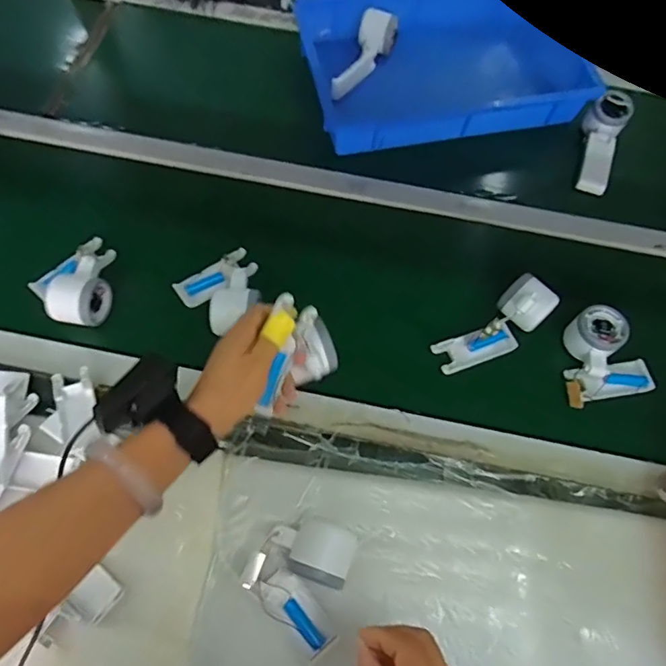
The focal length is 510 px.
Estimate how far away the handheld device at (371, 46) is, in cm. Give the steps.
Opposite edges: (381, 9), (336, 100)
Actual span ~ 16.4 cm
Span in the image = sqrt((381 - 336)**2 + (100 - 9)**2) = 102 px
Depth = focal length * actual span / span in the image = 510 * 16.4 / 102 = 82.0 cm
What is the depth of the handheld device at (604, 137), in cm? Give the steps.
Opposite edges: (617, 91), (581, 192)
Actual span ~ 16.3 cm
Span in the image = sqrt((617 - 581)**2 + (192 - 91)**2) = 107 px
Depth = focal length * actual span / span in the image = 510 * 16.3 / 107 = 77.7 cm
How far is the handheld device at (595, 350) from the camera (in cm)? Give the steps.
Opposite edges: (589, 306), (612, 398)
Actual span ~ 11.6 cm
Span in the image = sqrt((612 - 589)**2 + (398 - 306)**2) = 95 px
Depth = focal length * actual span / span in the image = 510 * 11.6 / 95 = 62.3 cm
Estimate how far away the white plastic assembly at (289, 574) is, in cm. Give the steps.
Opposite edges: (252, 554), (335, 642)
Actual span ~ 12.1 cm
Span in the image = sqrt((335 - 252)**2 + (642 - 554)**2) = 121 px
Depth = focal length * actual span / span in the image = 510 * 12.1 / 121 = 51.0 cm
